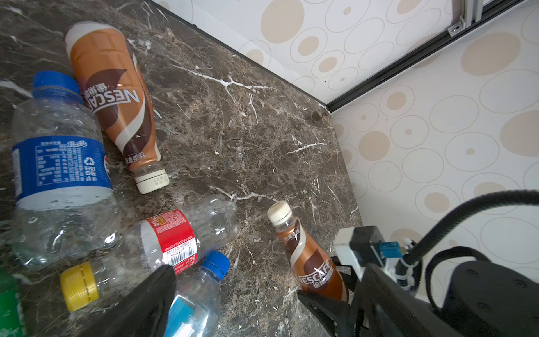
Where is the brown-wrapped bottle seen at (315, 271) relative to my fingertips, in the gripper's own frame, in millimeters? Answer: The hand-frame displacement from the fingertips to the brown-wrapped bottle seen at (315, 271) is 63 mm right, 130 mm down and 97 mm forward.
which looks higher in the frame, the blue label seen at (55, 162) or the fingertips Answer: The blue label seen at (55, 162) is higher in the frame.
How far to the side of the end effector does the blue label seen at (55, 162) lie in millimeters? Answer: Something like 159 mm left.
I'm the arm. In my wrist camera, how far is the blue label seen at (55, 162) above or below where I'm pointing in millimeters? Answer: Around 28 mm up, I think.
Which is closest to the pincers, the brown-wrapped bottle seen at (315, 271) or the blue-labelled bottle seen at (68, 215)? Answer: Pretty sure it's the blue-labelled bottle.
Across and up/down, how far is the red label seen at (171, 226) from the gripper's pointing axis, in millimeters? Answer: To center the red label seen at (171, 226) on the tool axis, the gripper moves 91 mm left and 41 mm down.
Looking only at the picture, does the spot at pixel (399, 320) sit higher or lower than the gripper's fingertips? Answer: The spot at pixel (399, 320) is lower in the picture.
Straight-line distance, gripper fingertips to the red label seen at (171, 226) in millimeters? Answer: The red label seen at (171, 226) is 128 mm away.
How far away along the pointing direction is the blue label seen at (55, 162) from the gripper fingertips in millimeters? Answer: 70 mm in the pointing direction.
